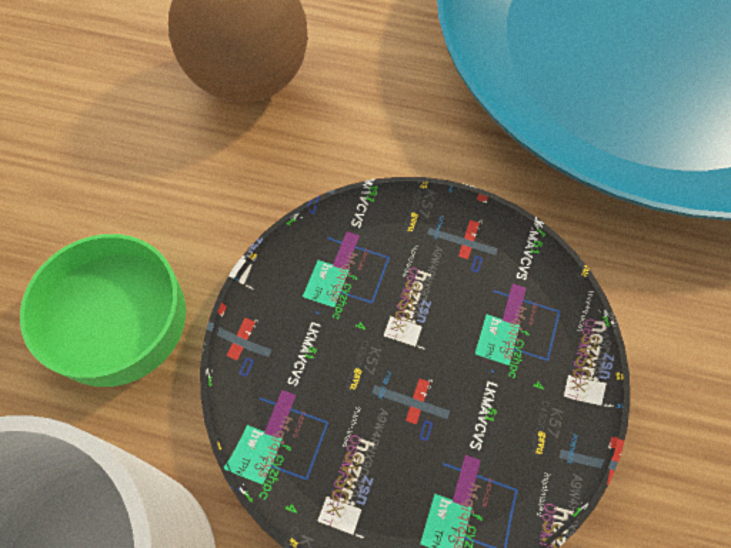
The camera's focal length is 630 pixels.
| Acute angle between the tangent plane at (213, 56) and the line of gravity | 26° |
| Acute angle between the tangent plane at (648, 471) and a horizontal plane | 0° |
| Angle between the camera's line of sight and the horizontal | 66° |
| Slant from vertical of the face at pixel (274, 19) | 40° |
